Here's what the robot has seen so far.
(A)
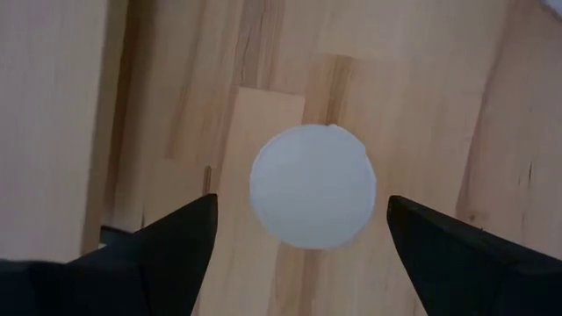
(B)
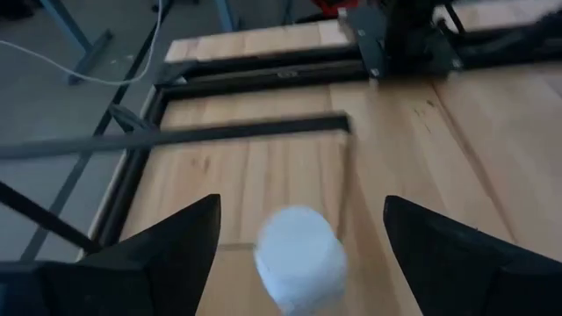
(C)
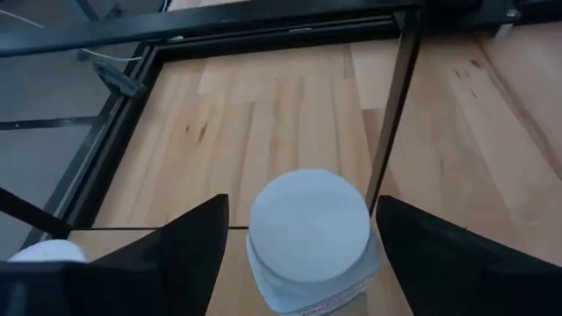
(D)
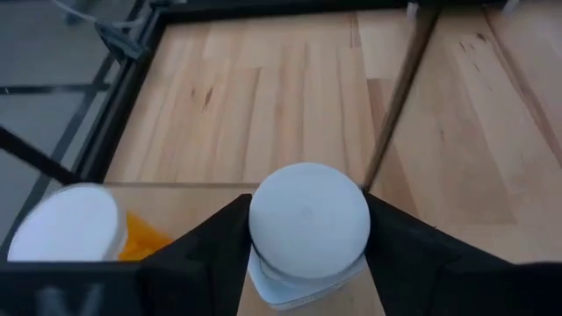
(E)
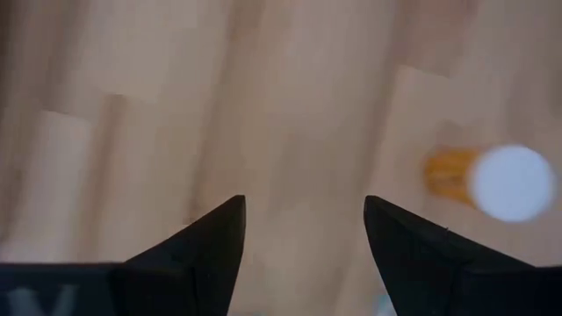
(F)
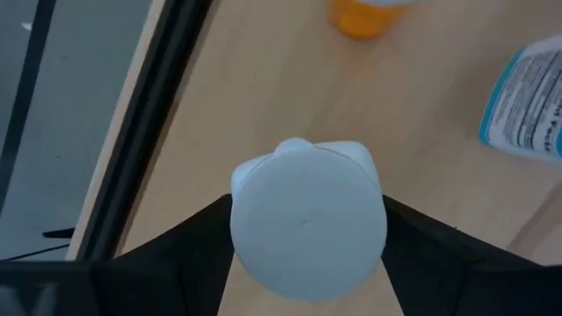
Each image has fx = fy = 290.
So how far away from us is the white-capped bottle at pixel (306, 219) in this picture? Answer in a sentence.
From the lens, the white-capped bottle at pixel (306, 219) is about 72 millimetres away.
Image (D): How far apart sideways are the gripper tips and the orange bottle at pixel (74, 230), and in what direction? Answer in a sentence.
Measured left/right from the fingertips, the orange bottle at pixel (74, 230) sits 89 millimetres to the left.
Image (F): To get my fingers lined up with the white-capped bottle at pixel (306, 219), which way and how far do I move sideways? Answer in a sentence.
For the fingers to line up with the white-capped bottle at pixel (306, 219), the hand should shift 4 millimetres to the left.
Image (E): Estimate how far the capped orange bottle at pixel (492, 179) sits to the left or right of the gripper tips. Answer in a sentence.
To line the gripper up with the capped orange bottle at pixel (492, 179), it needs to move 117 millimetres to the right.
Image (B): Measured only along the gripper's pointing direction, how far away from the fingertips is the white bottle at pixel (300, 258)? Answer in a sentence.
For the fingertips to be even with the white bottle at pixel (300, 258), the arm must advance 17 millimetres.
